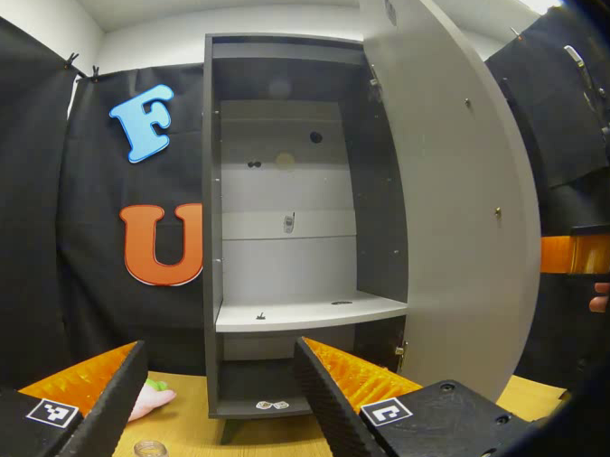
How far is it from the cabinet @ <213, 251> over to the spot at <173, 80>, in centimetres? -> That's roughly 96.9 cm.
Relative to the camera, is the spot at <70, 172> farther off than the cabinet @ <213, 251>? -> Yes.
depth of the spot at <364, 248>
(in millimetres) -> Looks like 715 mm.
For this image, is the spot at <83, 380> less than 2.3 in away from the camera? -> No.
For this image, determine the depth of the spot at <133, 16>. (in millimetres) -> 1342 mm, roughly.
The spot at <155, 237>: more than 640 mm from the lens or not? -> Yes.
